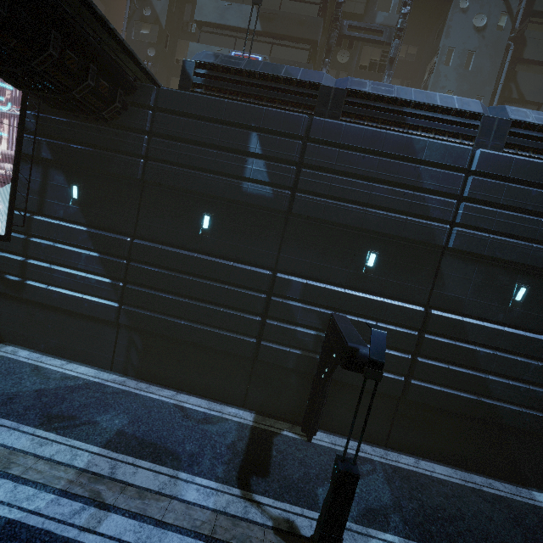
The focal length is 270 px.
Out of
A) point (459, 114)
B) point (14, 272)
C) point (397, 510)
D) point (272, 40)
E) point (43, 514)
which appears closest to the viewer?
point (43, 514)

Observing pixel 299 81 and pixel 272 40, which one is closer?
pixel 299 81

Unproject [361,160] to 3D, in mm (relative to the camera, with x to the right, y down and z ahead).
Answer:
(3320, -4069, 9977)

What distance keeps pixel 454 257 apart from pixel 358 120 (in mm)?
6285

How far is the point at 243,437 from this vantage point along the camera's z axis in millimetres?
9828

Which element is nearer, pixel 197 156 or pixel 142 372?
pixel 197 156

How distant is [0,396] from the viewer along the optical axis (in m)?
9.13

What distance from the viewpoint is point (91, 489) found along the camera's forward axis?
6.85 m

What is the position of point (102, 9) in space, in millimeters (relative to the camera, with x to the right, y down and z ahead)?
(-19434, -30052, 31172)

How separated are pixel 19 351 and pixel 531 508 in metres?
20.9

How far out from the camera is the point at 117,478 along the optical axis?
24.0ft

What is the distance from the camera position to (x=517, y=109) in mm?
10242

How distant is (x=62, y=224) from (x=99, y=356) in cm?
583

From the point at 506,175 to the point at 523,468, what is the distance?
11257 millimetres

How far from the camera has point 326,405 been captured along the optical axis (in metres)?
11.1

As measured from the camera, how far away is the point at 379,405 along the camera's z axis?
1091 centimetres

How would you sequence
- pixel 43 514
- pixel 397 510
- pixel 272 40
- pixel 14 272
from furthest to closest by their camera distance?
pixel 272 40
pixel 14 272
pixel 397 510
pixel 43 514

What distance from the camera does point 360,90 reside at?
33.7ft

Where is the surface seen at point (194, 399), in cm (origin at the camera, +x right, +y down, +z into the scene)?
(-321, 534, 1134)

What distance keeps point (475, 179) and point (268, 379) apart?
10834mm

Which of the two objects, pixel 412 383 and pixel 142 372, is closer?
pixel 412 383

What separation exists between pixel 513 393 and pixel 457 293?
14.0ft

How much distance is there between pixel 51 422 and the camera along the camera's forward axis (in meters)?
8.56
